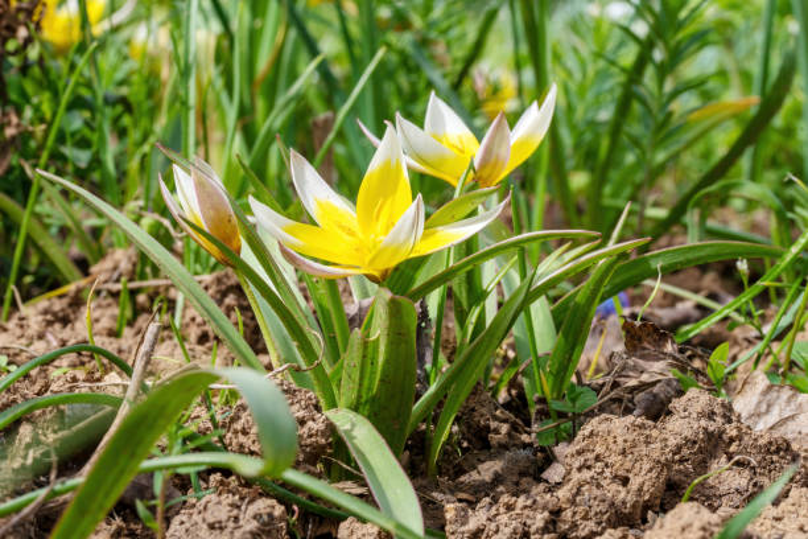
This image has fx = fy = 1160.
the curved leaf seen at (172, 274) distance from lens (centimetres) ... 25.9
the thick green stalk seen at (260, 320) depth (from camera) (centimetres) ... 27.3
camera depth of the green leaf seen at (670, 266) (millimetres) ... 300
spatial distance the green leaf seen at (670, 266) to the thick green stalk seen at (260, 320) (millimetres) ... 107
